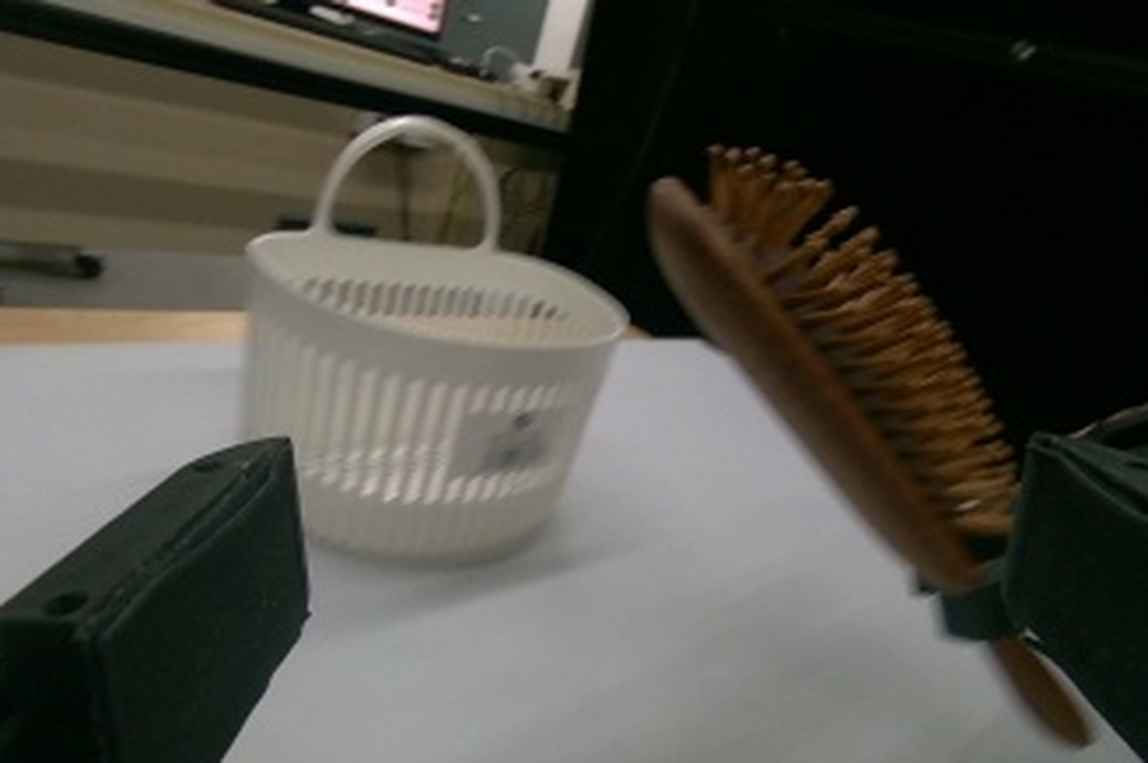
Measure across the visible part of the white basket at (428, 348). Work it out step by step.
Real span ≈ 16.3 cm
Edge pixels: (298, 231), (548, 515)
Apparent span = √((548 - 298)² + (515 - 231)²) = 378 px
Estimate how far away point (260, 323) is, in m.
0.279
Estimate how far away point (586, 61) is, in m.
1.436
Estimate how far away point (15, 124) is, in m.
1.146
